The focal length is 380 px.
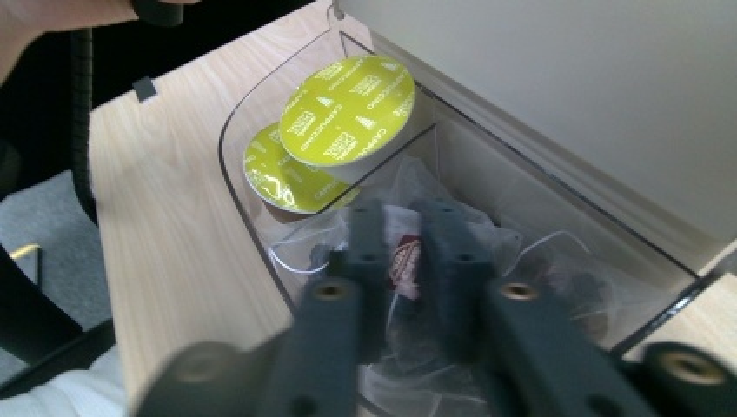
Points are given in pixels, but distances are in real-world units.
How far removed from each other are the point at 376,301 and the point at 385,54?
109 mm

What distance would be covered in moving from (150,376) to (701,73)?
10.28 inches

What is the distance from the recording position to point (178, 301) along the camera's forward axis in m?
0.239

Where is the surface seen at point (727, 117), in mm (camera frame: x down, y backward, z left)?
(-15, -62, -59)

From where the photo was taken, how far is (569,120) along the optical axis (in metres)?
0.088

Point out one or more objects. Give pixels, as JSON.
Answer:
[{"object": "small clear-wrapped tea bag", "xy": [405, 261]}]

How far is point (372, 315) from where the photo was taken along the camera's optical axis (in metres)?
0.074

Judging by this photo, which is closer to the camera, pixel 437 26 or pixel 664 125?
pixel 664 125

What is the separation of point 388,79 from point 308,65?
270 millimetres

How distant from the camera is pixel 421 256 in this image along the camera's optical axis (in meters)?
0.093

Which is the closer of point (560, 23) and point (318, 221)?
point (560, 23)

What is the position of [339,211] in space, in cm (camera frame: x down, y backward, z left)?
(0.1, -13.2, 1.0)

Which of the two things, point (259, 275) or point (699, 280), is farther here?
point (259, 275)

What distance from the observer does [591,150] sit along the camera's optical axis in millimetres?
86

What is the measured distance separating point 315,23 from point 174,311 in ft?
1.136

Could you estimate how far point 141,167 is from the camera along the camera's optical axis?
33.2 cm

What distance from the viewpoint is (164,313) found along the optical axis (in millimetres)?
236

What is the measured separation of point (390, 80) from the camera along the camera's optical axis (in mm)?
138
